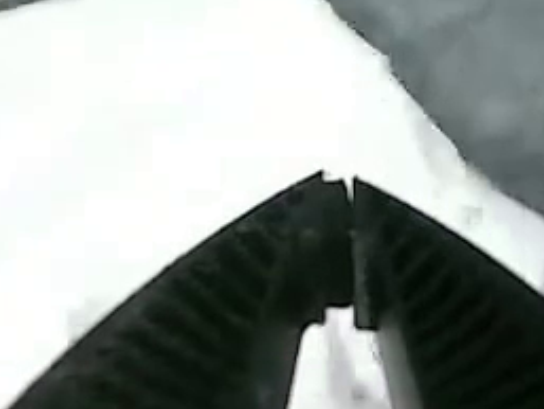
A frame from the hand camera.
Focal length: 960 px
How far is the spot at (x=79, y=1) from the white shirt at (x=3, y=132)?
1.3 inches
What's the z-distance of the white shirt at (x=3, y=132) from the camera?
8.7 inches
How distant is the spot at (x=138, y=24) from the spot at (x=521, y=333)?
5.3 inches
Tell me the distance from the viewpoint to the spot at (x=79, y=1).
8.3 inches
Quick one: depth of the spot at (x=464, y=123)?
8.6 inches
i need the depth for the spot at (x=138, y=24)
8.3 inches
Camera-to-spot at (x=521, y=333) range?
3.9 inches
